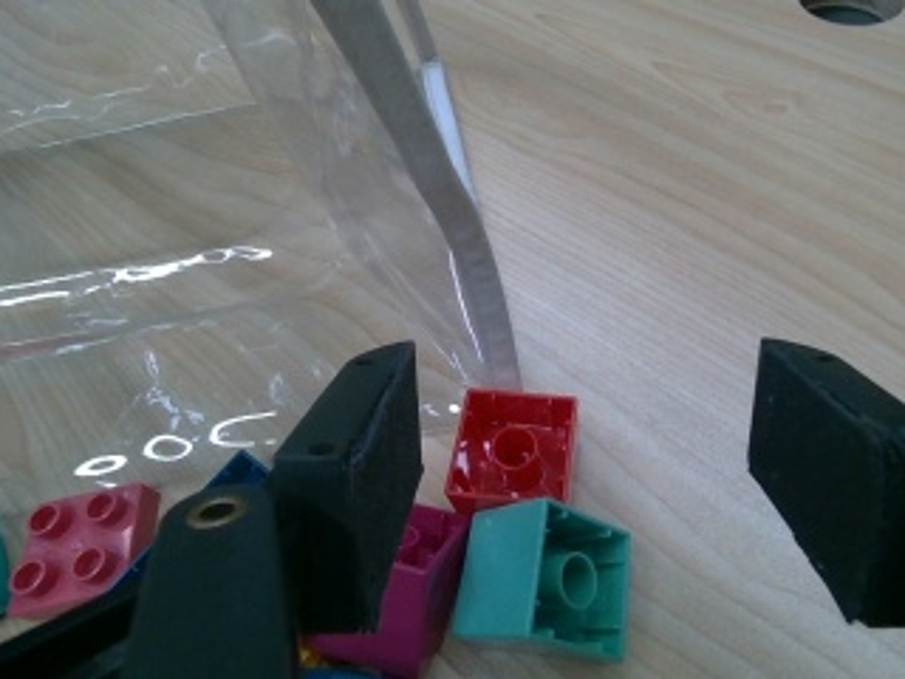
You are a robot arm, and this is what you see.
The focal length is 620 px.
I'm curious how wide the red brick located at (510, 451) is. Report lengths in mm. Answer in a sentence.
To fit around the red brick located at (510, 451), the fingers should spread 32 mm.
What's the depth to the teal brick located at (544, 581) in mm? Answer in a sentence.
From the lens, the teal brick located at (544, 581) is about 144 mm away.
